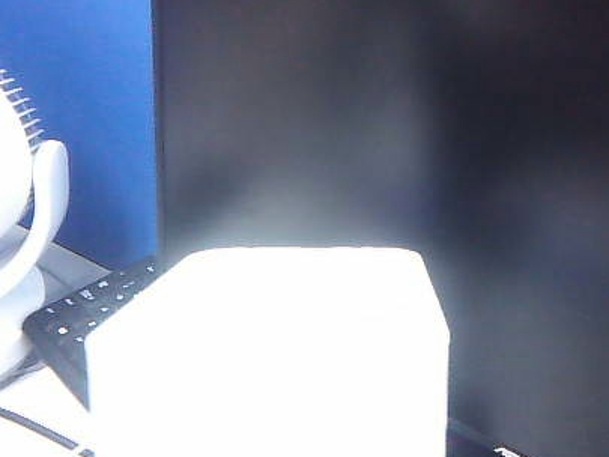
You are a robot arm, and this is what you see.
- What's the depth of the spot at pixel <112, 256> in this frame? Say it as you would aloud.
- Eight hundred forty-nine millimetres
- What is the depth value of the spot at pixel <576, 15>? Say it as you would aloud.
- Three hundred two millimetres
- Please report the distance between the lens and the spot at pixel <224, 444>. Say it as you would aloud.
- Seventy-three millimetres
